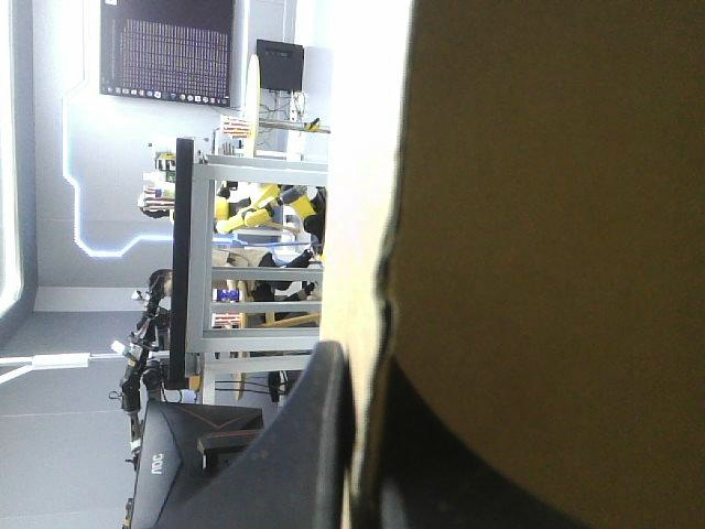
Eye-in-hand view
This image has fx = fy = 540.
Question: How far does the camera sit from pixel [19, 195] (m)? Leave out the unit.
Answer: 5.06

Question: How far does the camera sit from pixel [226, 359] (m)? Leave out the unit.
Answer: 2.04

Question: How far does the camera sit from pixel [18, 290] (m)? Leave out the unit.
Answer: 5.11

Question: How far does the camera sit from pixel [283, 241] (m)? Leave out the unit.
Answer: 4.55

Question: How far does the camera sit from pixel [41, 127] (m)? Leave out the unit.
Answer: 5.23

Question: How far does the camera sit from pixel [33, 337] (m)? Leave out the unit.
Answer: 4.98

